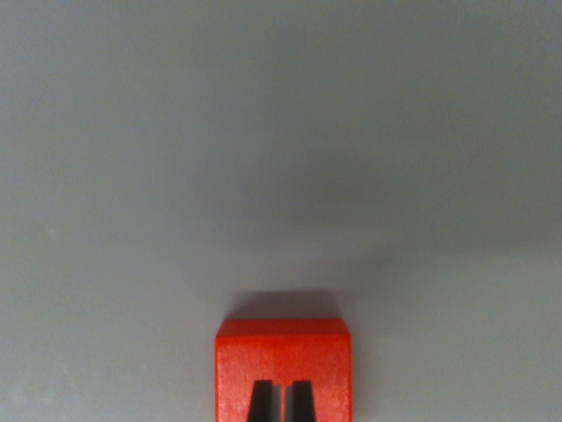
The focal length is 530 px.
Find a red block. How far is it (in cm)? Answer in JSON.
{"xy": [284, 352], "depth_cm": 17.3}
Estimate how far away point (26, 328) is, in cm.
19.2
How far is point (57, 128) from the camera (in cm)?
18.6
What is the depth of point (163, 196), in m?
0.19
